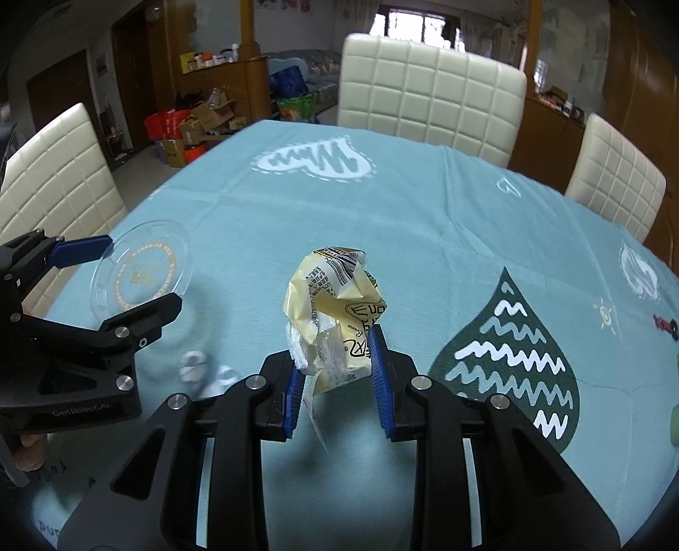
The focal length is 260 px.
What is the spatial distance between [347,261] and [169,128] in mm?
2535

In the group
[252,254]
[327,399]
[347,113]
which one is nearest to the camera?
[327,399]

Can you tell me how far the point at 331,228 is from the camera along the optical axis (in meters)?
0.240

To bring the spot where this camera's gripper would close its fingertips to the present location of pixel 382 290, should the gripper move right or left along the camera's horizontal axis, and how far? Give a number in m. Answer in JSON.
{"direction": "right", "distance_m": 0.032}

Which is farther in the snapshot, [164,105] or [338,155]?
[164,105]

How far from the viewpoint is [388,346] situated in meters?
0.166

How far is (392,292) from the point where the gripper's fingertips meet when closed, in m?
0.080

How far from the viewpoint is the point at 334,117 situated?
272.5 cm

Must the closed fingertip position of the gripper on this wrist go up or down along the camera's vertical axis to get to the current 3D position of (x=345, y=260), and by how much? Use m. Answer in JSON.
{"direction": "up", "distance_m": 0.041}

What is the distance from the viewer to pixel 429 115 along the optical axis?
45.0 cm

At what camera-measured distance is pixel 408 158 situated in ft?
1.145

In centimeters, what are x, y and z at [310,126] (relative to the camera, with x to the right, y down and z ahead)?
(-5.3, -27.2, 43.5)

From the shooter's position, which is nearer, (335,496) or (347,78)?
(335,496)

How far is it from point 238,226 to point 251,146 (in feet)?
0.686

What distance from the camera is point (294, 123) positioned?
0.447 m

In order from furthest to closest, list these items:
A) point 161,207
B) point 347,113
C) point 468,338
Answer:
point 347,113 > point 161,207 > point 468,338

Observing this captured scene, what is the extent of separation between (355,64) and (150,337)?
1.891 ft

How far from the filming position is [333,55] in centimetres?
381.5

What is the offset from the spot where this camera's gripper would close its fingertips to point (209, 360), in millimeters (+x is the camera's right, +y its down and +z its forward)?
(-88, 23, 24)

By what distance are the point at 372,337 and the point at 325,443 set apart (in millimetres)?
77

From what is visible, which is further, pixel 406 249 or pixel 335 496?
pixel 406 249

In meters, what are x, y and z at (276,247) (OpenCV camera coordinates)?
(-0.054, -0.021, 0.223)

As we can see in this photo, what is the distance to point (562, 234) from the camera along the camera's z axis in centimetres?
26.0

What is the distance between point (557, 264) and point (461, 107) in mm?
378

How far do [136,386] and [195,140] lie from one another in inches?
94.42

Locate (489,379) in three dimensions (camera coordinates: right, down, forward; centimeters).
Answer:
(10.4, 7.4, 14.7)

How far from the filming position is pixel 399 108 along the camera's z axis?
46.1 centimetres
